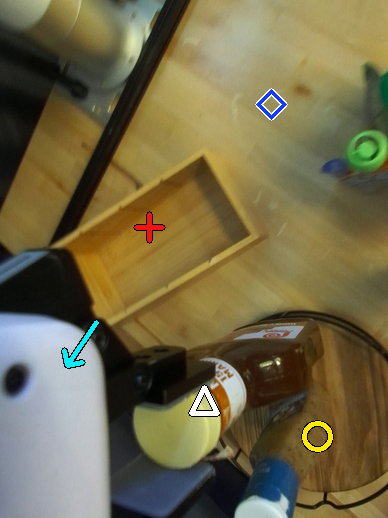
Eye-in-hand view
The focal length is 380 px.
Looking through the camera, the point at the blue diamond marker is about 47.4 cm away.
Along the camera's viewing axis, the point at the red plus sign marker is 54.9 cm out.
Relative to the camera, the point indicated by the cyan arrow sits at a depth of 8.1 cm.
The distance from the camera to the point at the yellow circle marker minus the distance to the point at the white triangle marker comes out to 19.9 cm.
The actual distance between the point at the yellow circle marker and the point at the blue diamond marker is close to 38.1 cm.
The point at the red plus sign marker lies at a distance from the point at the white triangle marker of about 41.7 cm.
